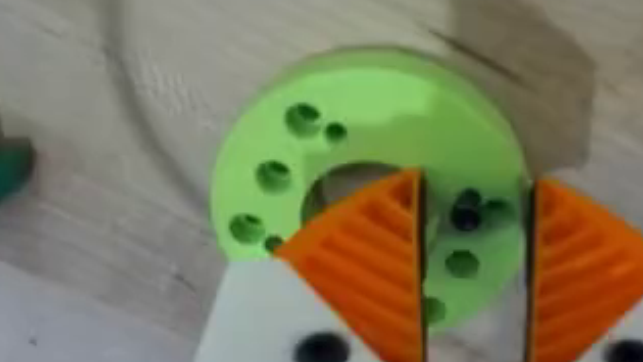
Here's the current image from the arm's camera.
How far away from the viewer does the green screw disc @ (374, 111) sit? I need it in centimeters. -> 19.1 cm or so.
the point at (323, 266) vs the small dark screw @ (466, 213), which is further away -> The small dark screw @ (466, 213), by depth.
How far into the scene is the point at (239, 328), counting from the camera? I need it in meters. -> The point at (239, 328) sits about 0.154 m away.
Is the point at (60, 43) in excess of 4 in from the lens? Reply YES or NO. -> YES.
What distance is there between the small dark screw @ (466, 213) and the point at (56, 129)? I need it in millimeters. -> Around 122 mm.
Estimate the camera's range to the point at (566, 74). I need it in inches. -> Roughly 7.7 in.
